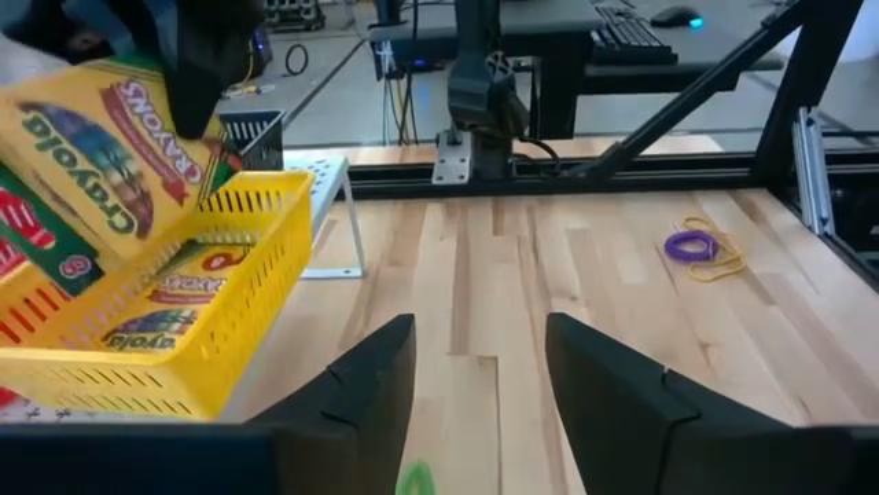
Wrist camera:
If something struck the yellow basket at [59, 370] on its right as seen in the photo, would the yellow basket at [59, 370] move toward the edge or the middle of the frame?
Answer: the edge
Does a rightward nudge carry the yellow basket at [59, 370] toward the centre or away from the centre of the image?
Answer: toward the centre
